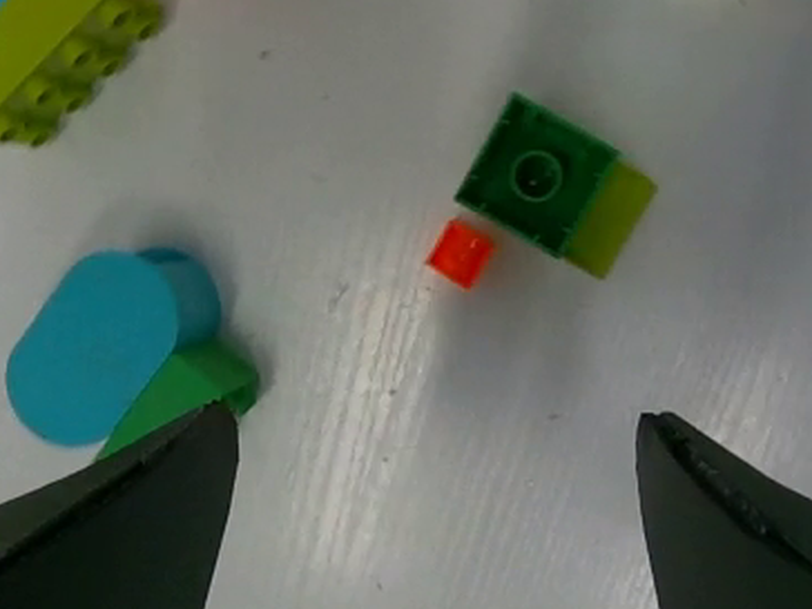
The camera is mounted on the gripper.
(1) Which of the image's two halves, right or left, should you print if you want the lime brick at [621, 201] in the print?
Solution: right
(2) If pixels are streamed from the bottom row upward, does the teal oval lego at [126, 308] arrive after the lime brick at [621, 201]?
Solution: no
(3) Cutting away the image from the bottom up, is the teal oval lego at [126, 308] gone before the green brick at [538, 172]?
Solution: yes
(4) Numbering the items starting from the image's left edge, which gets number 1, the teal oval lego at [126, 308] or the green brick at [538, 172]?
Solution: the teal oval lego
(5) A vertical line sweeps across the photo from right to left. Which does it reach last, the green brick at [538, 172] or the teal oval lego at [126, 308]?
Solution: the teal oval lego
